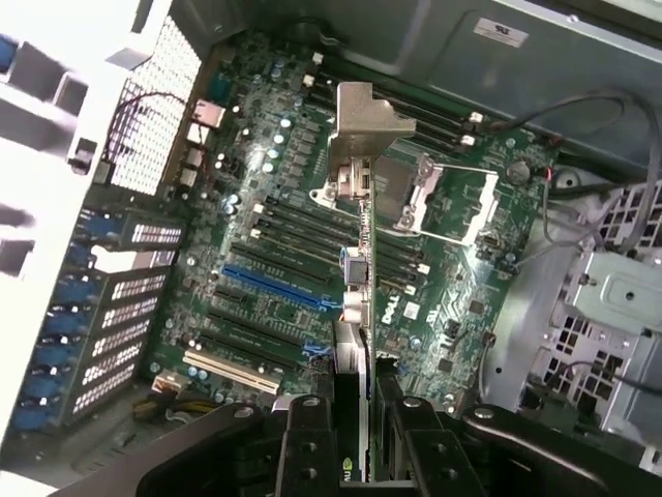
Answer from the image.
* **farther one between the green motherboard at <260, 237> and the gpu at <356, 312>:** the green motherboard
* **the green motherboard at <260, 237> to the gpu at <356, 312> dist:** 0.19 m
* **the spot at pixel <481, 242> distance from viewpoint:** 0.35 m
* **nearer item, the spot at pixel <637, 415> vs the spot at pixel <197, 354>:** the spot at pixel <637, 415>
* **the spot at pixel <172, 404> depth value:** 0.31 m
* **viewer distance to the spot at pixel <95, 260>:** 0.25 m
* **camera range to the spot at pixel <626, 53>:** 0.21 m
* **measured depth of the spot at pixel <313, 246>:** 0.36 m
